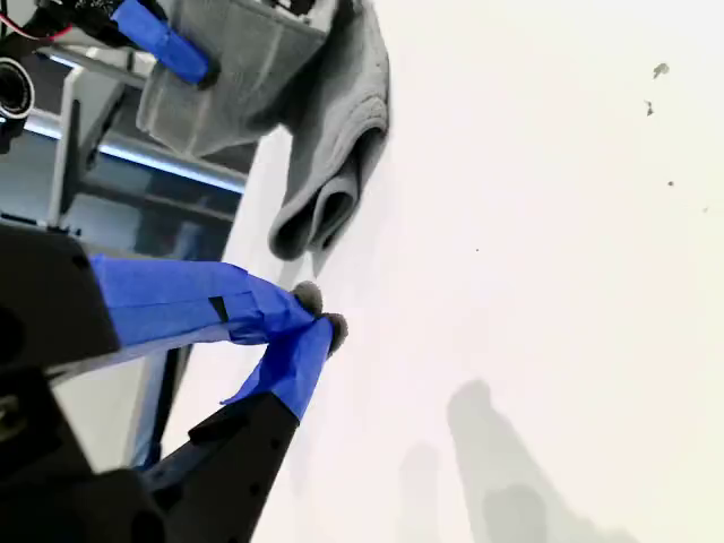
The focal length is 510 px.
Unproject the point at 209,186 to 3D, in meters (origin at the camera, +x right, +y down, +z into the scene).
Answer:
(-0.534, -0.289, 1.749)

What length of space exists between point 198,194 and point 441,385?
1707mm

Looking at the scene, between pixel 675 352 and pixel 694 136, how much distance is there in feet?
0.16

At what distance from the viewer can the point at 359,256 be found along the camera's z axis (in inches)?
10.00

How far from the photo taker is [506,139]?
0.579 feet

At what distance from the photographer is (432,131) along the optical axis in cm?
22.4

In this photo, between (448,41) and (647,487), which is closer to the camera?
(647,487)

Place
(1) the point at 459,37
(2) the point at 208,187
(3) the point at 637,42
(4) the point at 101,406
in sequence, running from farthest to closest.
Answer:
1. (2) the point at 208,187
2. (4) the point at 101,406
3. (1) the point at 459,37
4. (3) the point at 637,42

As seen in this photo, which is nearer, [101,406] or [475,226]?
[475,226]

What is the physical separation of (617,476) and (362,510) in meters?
0.11

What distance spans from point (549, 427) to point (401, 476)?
68 mm

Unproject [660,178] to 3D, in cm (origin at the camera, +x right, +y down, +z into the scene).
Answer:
(6.9, -2.2, 12.1)

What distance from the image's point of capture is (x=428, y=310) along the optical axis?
0.19m

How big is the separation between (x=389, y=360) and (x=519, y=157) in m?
0.09

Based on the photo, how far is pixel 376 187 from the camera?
259 millimetres

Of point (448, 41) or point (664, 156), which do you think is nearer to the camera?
point (664, 156)

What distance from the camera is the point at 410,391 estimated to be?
7.38 inches

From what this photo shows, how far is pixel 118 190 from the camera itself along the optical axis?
5.342 feet

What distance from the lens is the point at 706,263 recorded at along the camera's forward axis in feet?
0.35

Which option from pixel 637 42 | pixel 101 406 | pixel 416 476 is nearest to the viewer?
pixel 637 42

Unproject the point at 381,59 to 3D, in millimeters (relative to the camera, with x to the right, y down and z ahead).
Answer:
(9, -122, 295)

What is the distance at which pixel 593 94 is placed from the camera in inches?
5.76

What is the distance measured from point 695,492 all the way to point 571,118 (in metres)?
0.10
